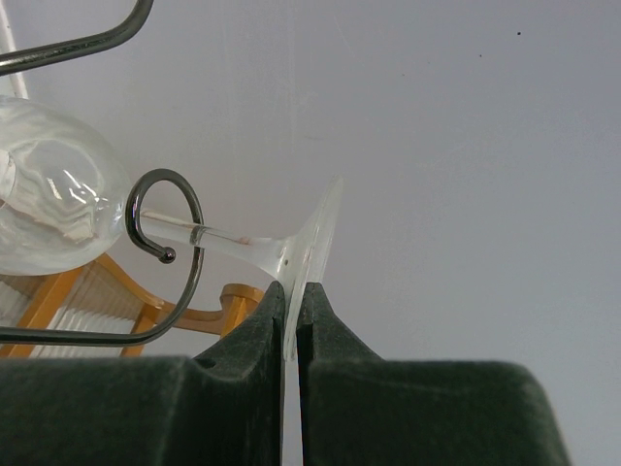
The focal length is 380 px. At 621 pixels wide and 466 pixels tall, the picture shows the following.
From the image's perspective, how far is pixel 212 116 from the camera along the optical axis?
390mm

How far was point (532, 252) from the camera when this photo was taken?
378 mm

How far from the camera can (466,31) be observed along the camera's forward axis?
1.019ft

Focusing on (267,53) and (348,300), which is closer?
(267,53)

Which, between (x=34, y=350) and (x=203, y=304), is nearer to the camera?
(x=34, y=350)

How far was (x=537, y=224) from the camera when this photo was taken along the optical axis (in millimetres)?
365

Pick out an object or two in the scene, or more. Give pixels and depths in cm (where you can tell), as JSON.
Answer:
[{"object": "clear wine glass", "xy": [53, 199]}, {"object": "wooden dish rack", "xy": [58, 291], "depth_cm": 29.3}, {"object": "wine glass rack", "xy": [198, 262]}]

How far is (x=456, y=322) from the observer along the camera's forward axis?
1.421 ft

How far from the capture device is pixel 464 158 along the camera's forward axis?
35.4cm

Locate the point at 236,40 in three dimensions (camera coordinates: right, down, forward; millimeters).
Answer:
(-71, -181, 353)

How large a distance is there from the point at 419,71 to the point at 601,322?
1.048 ft

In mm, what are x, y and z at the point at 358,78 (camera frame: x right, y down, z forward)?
(42, -142, 344)

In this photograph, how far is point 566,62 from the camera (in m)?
0.304

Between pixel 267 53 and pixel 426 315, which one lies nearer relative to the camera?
pixel 267 53

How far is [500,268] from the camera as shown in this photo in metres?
0.392

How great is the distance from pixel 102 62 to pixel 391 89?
0.295 m

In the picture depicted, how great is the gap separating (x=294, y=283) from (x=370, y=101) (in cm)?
26.8

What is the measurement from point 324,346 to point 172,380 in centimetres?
5.1
